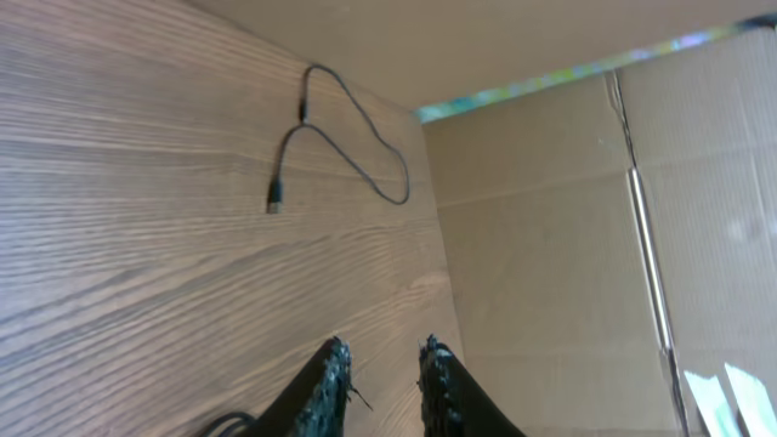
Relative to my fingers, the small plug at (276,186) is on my left.
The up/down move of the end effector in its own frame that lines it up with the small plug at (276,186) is 9 centimeters down.
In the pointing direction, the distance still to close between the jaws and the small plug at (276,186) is 36 centimeters.
